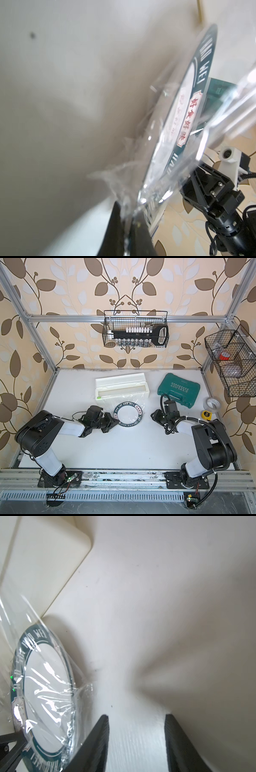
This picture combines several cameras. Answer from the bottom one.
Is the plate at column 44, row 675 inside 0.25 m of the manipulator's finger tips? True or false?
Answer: True
